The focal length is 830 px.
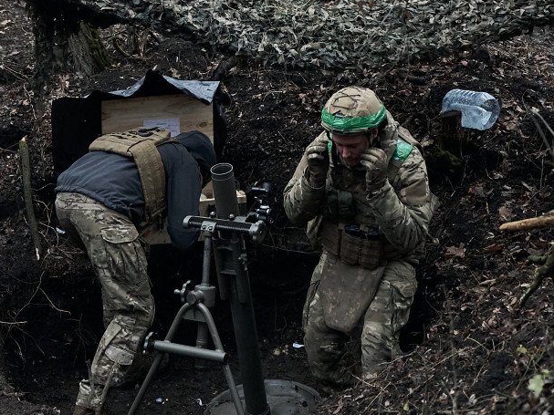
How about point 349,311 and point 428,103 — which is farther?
point 428,103

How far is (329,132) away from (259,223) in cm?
96

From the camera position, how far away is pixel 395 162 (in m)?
5.32

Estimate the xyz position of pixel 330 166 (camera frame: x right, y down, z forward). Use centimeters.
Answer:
(35, -27, 546)

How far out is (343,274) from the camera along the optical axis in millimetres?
5607

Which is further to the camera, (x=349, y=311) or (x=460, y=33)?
(x=460, y=33)

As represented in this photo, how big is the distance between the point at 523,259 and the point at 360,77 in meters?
2.48

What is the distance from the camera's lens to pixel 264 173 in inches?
286

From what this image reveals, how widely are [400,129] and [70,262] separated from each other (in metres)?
2.96

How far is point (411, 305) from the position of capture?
5.59 meters

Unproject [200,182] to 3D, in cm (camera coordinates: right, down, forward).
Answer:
(-52, -17, 564)

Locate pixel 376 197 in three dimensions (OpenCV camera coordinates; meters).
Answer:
(0.59, -0.06, 4.96)

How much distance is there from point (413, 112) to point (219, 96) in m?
1.66

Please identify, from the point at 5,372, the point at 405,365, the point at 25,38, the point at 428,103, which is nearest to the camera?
the point at 405,365

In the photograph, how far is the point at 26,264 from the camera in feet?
21.8

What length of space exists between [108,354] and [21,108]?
326 cm

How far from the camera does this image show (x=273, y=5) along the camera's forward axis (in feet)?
23.0

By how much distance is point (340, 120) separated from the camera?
195 inches

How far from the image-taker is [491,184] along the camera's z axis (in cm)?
645

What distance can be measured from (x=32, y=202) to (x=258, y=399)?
109 inches

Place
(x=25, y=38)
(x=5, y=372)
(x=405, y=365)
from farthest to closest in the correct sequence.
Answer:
1. (x=25, y=38)
2. (x=5, y=372)
3. (x=405, y=365)

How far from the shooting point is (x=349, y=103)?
4964 mm

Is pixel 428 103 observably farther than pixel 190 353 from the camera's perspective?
Yes
